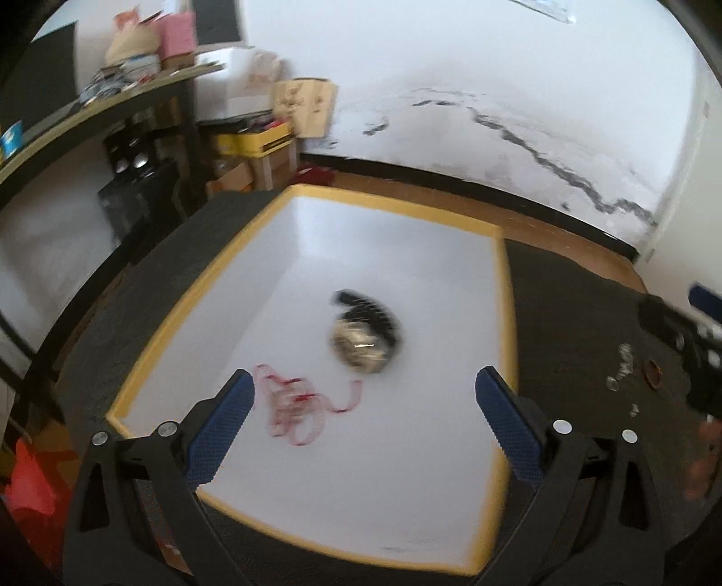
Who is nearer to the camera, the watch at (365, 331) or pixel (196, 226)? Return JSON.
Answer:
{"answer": "watch at (365, 331)"}
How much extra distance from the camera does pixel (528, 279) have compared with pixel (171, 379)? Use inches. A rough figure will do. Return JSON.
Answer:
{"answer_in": 8}
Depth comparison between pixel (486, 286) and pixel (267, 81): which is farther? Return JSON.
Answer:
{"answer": "pixel (267, 81)"}
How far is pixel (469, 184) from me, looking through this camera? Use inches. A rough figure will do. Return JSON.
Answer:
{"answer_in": 57}
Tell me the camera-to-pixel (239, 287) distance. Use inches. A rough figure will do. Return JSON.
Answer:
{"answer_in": 10}
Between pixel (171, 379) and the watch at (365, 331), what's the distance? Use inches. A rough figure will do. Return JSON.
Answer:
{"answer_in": 7}
